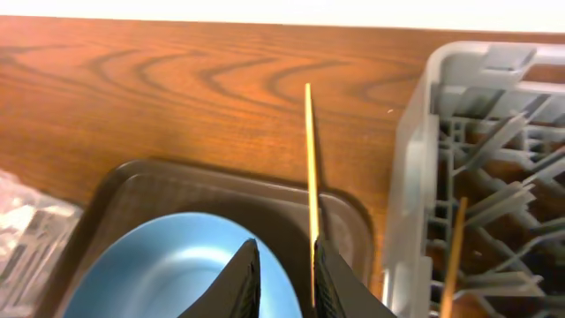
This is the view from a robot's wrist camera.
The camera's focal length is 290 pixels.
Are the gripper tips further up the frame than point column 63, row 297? Yes.
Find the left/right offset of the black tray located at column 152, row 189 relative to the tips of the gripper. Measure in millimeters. Measured left/right from the fingertips, the black tray located at column 152, row 189 sits 145mm to the left.
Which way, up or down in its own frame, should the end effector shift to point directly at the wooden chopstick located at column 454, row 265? To aim directly at the wooden chopstick located at column 454, row 265, the end effector must shift, in its own frame, down.
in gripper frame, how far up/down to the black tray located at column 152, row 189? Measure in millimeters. The gripper's vertical error to the black tray located at column 152, row 189, expressed in its own frame, is 95mm down.
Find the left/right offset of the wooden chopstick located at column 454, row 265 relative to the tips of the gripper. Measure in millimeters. Measured left/right from the fingertips, the wooden chopstick located at column 454, row 265 sits 132mm to the right.
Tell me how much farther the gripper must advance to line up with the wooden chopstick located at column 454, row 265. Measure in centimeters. In the pointing direction, the distance still to close between the jaws and the wooden chopstick located at column 454, row 265 is 9.1cm.
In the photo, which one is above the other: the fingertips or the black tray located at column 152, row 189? The black tray located at column 152, row 189 appears above the fingertips in the photo.
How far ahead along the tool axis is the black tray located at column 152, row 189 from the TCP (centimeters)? Depth-wise, along the approach, the black tray located at column 152, row 189 lies in front of the fingers by 20.5cm.
